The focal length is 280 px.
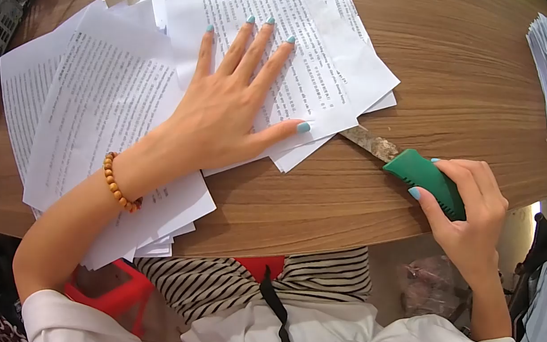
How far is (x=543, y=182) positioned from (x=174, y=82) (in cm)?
50.4

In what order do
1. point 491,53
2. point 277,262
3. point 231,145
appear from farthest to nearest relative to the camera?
point 277,262 → point 491,53 → point 231,145

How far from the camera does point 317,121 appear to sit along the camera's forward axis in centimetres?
24.8

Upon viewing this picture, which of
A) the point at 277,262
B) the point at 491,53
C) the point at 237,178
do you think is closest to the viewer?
the point at 237,178

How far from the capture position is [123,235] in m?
0.22

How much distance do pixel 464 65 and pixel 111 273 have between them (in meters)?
1.21

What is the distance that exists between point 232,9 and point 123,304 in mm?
846

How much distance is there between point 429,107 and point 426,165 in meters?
0.08

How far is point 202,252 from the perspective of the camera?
9.22 inches

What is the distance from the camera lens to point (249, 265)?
528 millimetres

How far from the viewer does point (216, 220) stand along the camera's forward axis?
237 mm

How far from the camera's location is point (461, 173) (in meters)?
0.20

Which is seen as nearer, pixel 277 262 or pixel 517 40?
pixel 517 40

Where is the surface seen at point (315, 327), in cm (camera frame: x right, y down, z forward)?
(5.7, 23.9, 36.7)

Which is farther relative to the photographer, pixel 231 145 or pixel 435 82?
pixel 435 82

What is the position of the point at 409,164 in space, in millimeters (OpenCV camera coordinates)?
(122, -4, 227)

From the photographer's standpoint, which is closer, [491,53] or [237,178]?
[237,178]

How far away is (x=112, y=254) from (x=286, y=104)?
21.6cm

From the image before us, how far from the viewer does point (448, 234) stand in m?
0.21

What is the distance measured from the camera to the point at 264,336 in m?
0.35

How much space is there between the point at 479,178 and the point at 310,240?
162mm

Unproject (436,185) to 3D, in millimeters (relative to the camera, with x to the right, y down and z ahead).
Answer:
(149, 16, 222)

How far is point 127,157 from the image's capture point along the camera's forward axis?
7.59 inches
